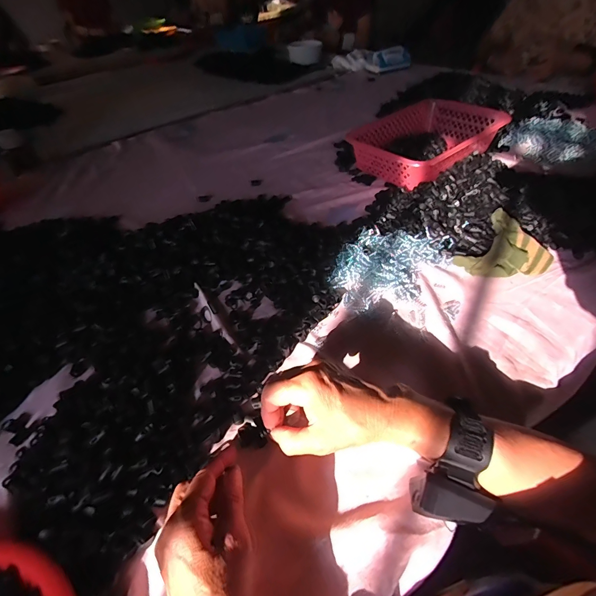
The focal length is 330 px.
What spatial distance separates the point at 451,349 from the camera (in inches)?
16.23

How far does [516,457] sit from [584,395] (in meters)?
0.45

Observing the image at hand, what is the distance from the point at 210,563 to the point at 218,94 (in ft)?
4.22

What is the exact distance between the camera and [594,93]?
844mm

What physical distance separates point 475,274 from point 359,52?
1165 millimetres

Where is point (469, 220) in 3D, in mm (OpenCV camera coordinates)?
(284, -129, 550)

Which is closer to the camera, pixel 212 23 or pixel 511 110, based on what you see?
pixel 511 110

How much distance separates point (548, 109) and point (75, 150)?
1.25 meters

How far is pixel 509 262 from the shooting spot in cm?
48.2

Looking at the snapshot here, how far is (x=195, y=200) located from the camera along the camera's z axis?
715 mm

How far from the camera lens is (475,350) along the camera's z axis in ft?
1.36

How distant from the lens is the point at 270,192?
0.72m

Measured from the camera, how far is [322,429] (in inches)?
11.84

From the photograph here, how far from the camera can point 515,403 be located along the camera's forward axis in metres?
0.36

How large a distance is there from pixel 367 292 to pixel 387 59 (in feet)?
3.61

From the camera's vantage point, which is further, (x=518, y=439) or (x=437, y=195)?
(x=437, y=195)

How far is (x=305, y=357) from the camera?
0.43 metres

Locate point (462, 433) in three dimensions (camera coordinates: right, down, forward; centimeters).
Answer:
(14.3, 11.8, 28.9)

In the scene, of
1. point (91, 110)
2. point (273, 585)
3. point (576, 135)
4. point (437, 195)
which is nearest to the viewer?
point (273, 585)

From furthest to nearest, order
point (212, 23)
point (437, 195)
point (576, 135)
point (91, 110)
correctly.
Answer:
point (212, 23), point (91, 110), point (576, 135), point (437, 195)

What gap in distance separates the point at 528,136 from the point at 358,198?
444 mm

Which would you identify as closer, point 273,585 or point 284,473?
point 273,585

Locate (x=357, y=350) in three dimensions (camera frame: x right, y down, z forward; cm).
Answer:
(7.8, 6.8, 43.3)
